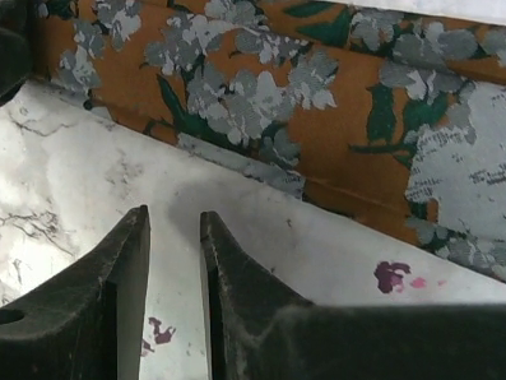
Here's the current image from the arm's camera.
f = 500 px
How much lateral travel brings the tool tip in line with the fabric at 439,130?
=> Right by 5.8 cm.
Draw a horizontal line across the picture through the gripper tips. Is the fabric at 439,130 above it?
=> Yes.
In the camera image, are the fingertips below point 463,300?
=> No.
